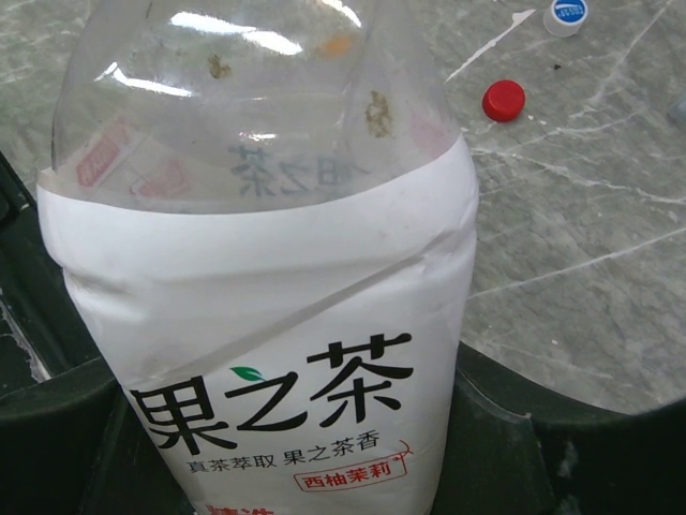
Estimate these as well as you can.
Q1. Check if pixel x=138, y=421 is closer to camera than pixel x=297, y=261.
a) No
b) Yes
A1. a

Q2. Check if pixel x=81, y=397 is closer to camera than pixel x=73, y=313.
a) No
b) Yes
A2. b

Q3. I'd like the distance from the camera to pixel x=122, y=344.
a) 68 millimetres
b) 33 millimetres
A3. a

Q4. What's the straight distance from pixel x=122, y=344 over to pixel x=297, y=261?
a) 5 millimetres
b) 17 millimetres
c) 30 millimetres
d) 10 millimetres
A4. c

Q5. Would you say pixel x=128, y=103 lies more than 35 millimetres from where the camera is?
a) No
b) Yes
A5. b

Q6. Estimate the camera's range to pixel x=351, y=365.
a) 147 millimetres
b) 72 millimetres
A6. b

